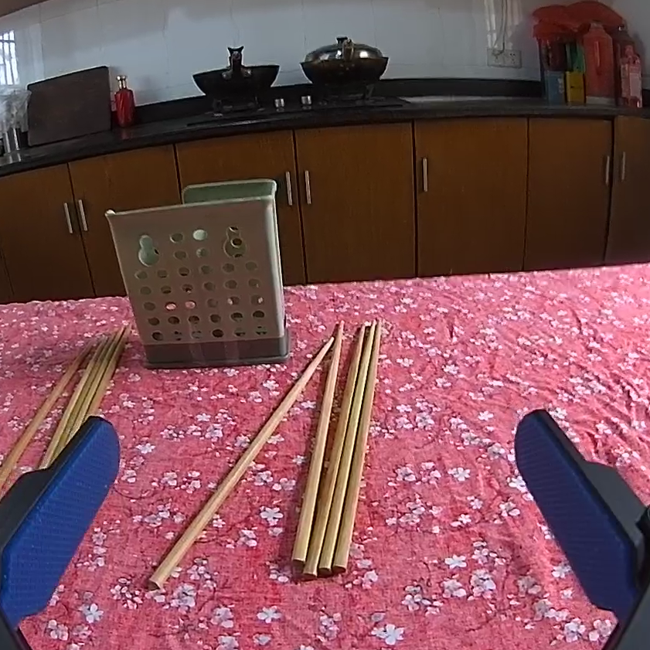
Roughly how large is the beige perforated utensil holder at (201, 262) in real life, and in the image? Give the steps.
True span ~ 15.2 cm
Edge pixels: (189, 187), (205, 365)
Apparent span = sqrt((205 - 189)**2 + (365 - 187)**2) = 179 px
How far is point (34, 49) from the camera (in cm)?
169.9
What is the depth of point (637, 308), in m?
0.426
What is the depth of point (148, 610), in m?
0.182
